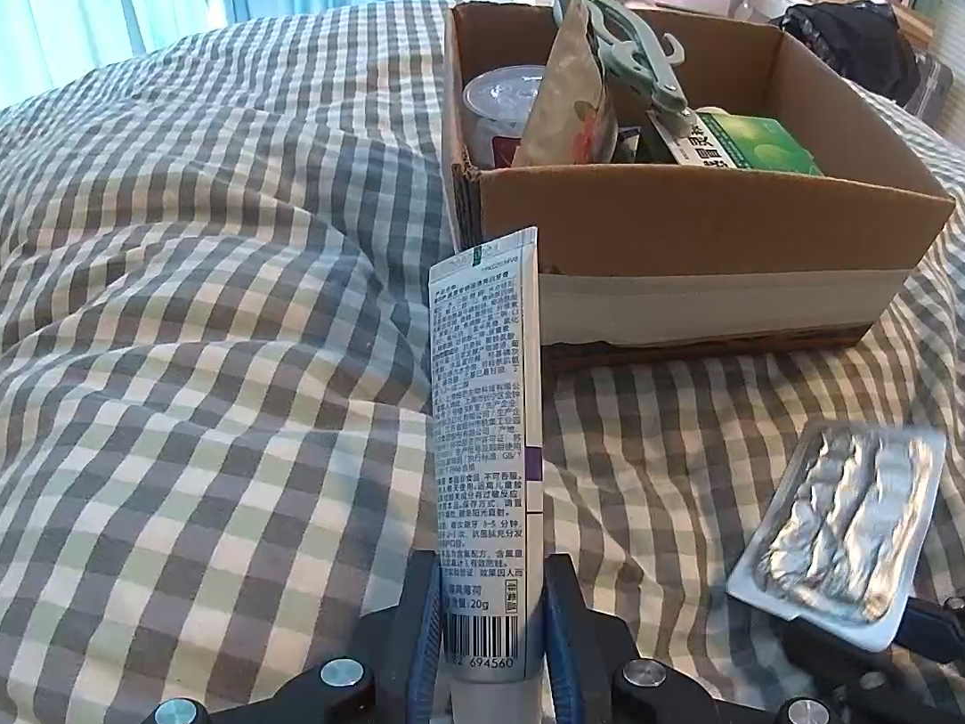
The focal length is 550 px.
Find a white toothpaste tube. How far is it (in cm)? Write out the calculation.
Location: (484, 464)
Edges: (435, 490), (542, 488)
Size in the image = sqrt((542 - 435)^2 + (490 - 488)^2) = 107 px
Actual size: about 2.3 cm
Depth = focal length * actual size / size in the image = 550 * 2.3 / 107 = 11.8 cm
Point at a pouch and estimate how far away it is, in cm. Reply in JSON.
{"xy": [576, 88], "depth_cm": 18.1}
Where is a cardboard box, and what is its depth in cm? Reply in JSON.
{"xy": [697, 214], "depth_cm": 16.7}
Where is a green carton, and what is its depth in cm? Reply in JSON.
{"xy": [759, 146], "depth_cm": 21.0}
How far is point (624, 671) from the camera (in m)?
0.078
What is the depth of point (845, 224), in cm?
17.2
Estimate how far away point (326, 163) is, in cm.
29.1
